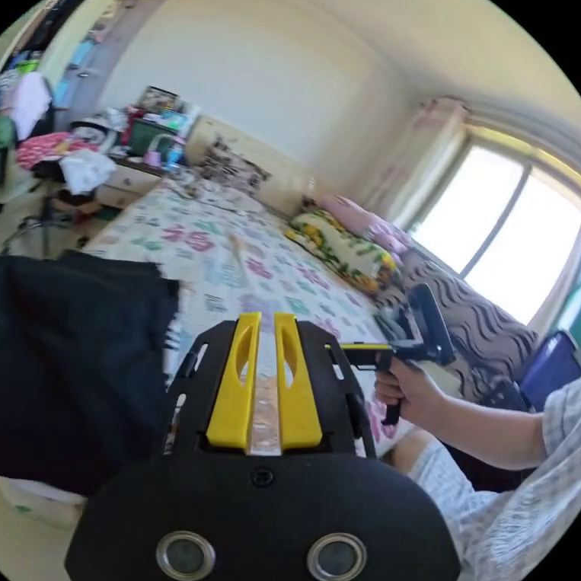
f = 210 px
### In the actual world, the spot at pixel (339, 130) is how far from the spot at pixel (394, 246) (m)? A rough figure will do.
2.0 m

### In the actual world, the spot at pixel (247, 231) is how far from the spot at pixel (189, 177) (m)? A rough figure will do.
1.0 m

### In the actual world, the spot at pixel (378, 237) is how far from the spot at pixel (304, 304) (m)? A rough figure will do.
1.5 m

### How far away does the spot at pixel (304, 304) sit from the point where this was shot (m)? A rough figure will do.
Approximately 1.1 m.

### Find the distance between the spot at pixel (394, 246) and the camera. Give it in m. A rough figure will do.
Somewhere near 2.1 m.

